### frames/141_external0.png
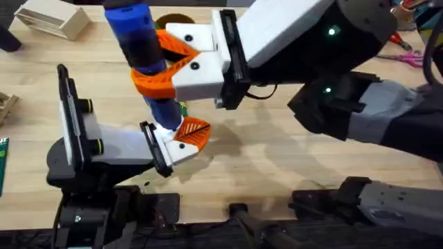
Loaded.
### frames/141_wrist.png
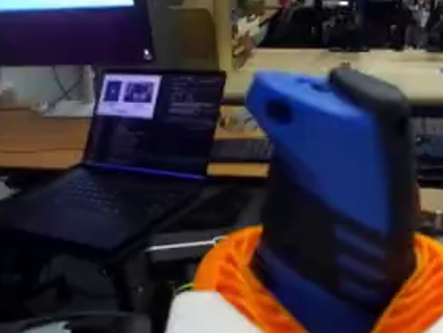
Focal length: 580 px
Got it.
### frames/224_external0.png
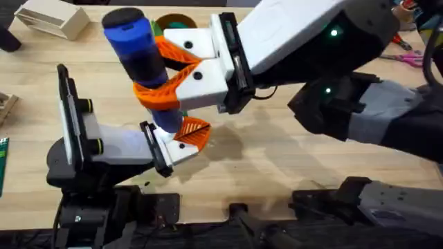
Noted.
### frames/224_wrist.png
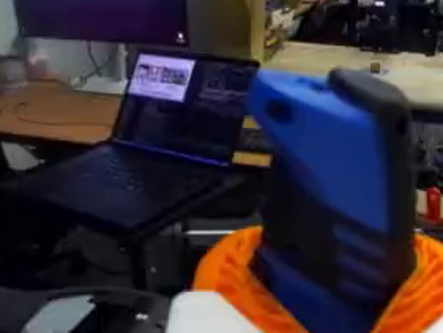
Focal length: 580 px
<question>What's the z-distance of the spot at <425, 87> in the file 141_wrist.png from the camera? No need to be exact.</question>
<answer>The camera sees the spot at <425, 87> in the file 141_wrist.png at a depth of 2.26 m.</answer>
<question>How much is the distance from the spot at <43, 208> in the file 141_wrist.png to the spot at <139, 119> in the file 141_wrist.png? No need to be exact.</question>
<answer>The segment joining the spot at <43, 208> in the file 141_wrist.png and the spot at <139, 119> in the file 141_wrist.png has a length of 0.25 m.</answer>
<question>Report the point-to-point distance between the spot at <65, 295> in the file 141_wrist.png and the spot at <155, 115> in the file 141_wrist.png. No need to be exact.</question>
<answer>The actual distance between the spot at <65, 295> in the file 141_wrist.png and the spot at <155, 115> in the file 141_wrist.png is close to 1.31 m.</answer>
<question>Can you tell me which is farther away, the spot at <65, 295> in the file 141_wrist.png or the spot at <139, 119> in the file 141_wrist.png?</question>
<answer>From the camera's viewpoint, the farther of the spot at <65, 295> in the file 141_wrist.png and the spot at <139, 119> in the file 141_wrist.png is the spot at <65, 295> in the file 141_wrist.png.</answer>
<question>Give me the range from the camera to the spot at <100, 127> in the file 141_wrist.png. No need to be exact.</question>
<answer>As far as I can tell, the spot at <100, 127> in the file 141_wrist.png is 1.22 m from the camera.</answer>
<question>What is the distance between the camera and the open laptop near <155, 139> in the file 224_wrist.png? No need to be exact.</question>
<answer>The open laptop near <155, 139> in the file 224_wrist.png is at a depth of 1.16 m.</answer>
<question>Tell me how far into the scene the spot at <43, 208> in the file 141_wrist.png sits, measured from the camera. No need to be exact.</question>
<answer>The distance between the camera and the spot at <43, 208> in the file 141_wrist.png comes out to 1.03 m.</answer>
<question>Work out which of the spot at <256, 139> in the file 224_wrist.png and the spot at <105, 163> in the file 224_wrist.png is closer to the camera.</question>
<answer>From the camera's viewpoint, the closer of the spot at <256, 139> in the file 224_wrist.png and the spot at <105, 163> in the file 224_wrist.png is the spot at <105, 163> in the file 224_wrist.png.</answer>
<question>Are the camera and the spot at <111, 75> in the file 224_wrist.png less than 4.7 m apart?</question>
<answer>Yes</answer>
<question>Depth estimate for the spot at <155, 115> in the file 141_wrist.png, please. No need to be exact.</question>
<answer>Relative to the camera, the spot at <155, 115> in the file 141_wrist.png sits at a depth of 1.14 m.</answer>
